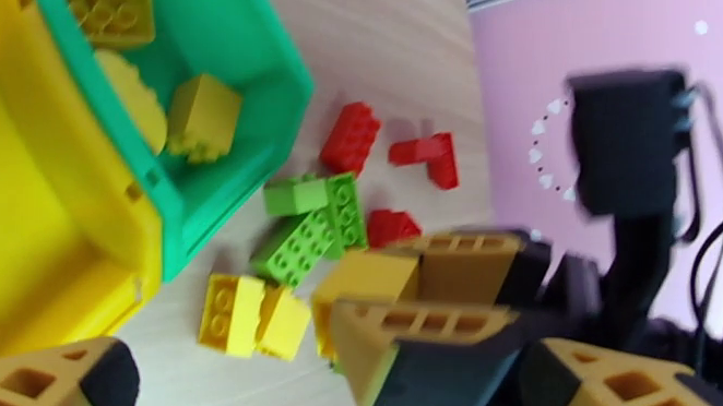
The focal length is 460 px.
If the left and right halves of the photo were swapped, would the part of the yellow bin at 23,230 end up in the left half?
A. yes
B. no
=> B
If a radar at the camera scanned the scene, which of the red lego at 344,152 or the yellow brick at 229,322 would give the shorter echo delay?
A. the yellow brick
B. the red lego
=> A
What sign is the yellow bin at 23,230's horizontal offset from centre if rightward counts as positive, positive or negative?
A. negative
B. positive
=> A
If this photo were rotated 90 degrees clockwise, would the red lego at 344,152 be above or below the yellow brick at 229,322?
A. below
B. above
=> A
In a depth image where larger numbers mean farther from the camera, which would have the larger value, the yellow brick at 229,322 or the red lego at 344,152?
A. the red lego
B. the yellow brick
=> A
